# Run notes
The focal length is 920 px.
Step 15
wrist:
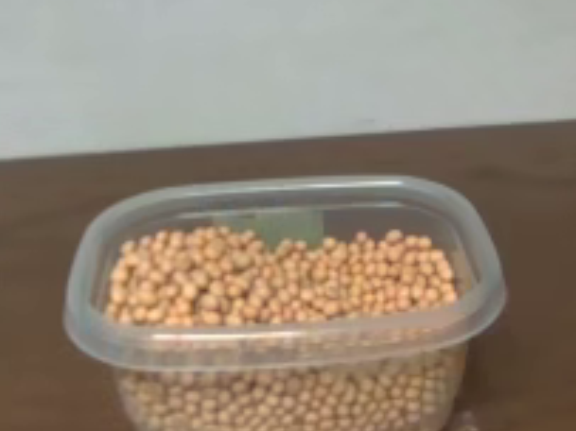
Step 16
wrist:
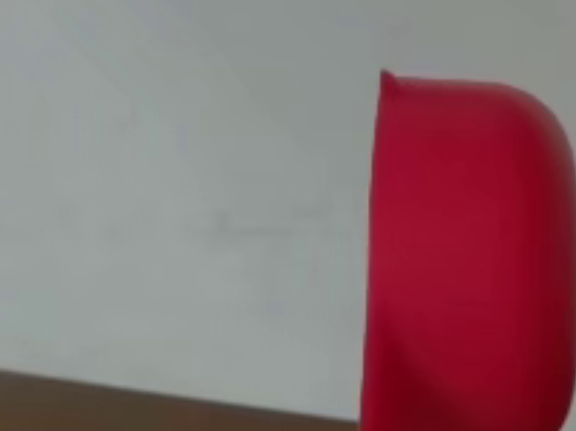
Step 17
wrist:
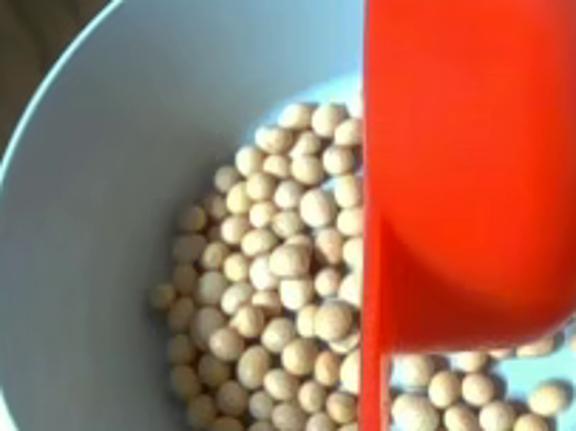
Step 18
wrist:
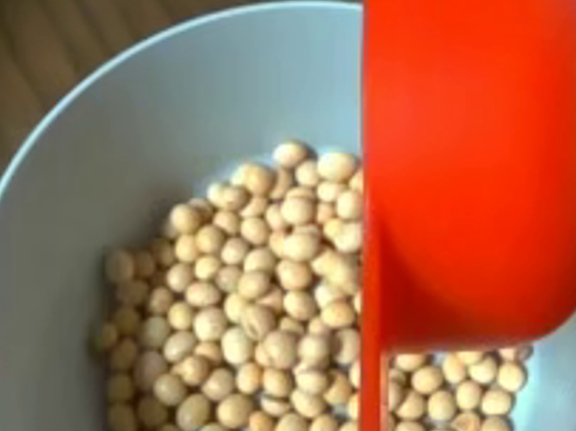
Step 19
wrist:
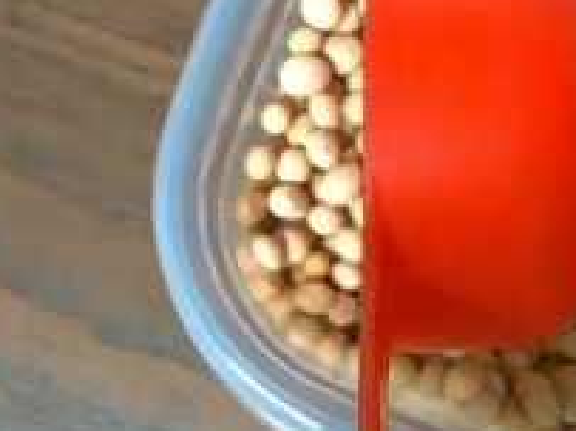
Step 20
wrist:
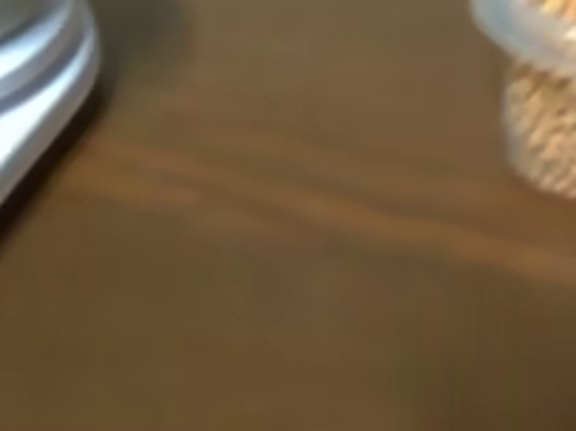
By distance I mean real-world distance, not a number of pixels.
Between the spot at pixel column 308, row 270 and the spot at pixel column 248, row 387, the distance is 0.048 m.
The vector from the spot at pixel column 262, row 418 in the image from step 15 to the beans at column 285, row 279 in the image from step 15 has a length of 0.061 m.
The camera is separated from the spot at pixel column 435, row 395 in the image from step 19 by 0.154 m.
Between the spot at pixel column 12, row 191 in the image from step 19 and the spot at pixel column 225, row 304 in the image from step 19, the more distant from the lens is the spot at pixel column 12, row 191 in the image from step 19.
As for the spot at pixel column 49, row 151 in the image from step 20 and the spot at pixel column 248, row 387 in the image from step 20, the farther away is the spot at pixel column 49, row 151 in the image from step 20.
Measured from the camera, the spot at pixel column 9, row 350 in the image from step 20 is 0.275 m away.
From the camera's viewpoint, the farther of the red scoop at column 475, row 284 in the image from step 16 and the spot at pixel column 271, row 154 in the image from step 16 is the spot at pixel column 271, row 154 in the image from step 16.
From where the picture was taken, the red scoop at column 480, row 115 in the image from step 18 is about 0.100 m away.
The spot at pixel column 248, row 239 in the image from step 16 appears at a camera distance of 0.536 m.
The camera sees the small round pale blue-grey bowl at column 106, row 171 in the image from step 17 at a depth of 0.184 m.
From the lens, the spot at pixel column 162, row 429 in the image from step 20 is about 0.251 m away.
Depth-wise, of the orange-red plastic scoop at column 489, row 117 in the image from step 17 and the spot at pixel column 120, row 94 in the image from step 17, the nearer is the orange-red plastic scoop at column 489, row 117 in the image from step 17.
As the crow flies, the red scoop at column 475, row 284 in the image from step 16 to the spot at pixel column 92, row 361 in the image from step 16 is 0.649 m.
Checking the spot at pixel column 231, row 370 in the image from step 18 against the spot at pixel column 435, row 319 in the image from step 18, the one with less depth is the spot at pixel column 435, row 319 in the image from step 18.
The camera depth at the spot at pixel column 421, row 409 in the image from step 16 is 0.093 m.
